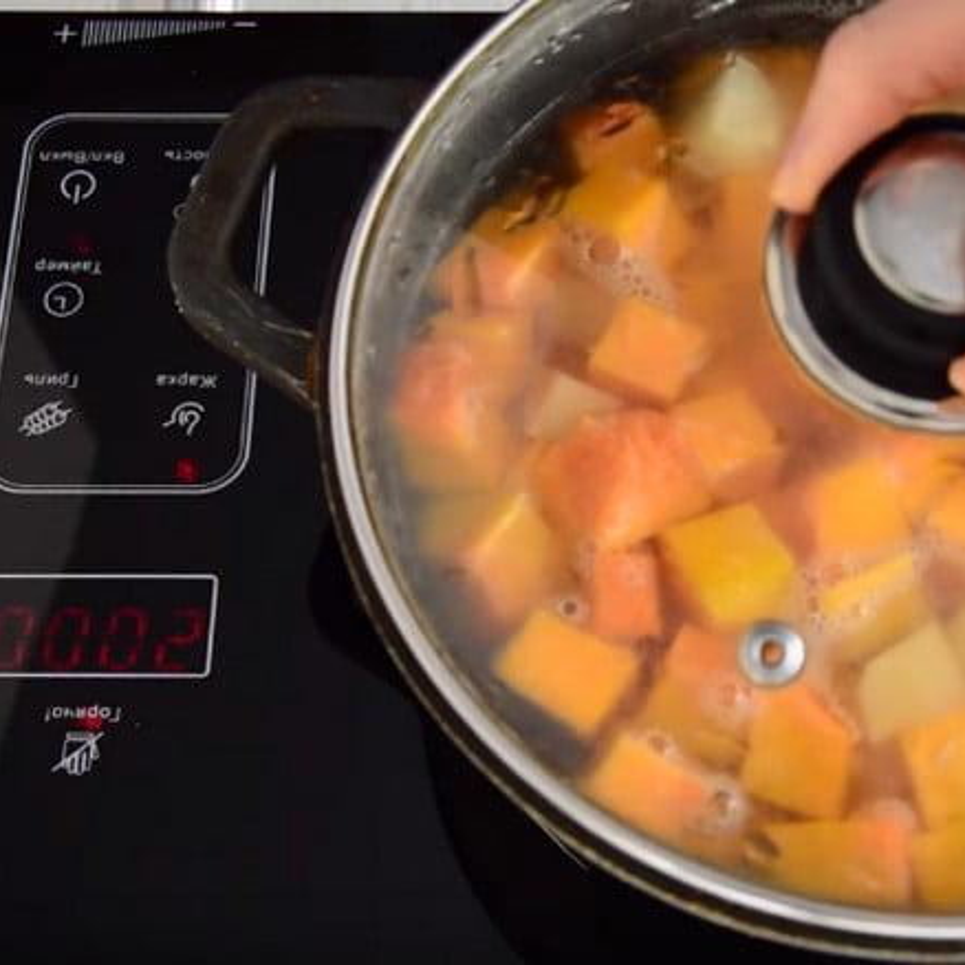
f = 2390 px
[request] I'm wondering how far the orange pumpkin piece at pixel [620, 479] is from the pot handle at pixel [234, 201]. Report lengths in m. Just the number.
[reply] 0.099
[request] depth of the black lid knob at pixel [917, 263]
Report lengths in m. Just the number.
[reply] 0.413
[request] Tell me the distance between the camera and the orange pumpkin piece at pixel [620, 479]. Report lengths in m. Just the number.
[reply] 0.466
[request] Range to the spot at [289, 446] (m)? Just the number.
[reply] 0.546
[request] Work out how far the pot handle at pixel [234, 201] is from the camera's viewpoint. Report lengths in m. Just the number.
[reply] 0.483
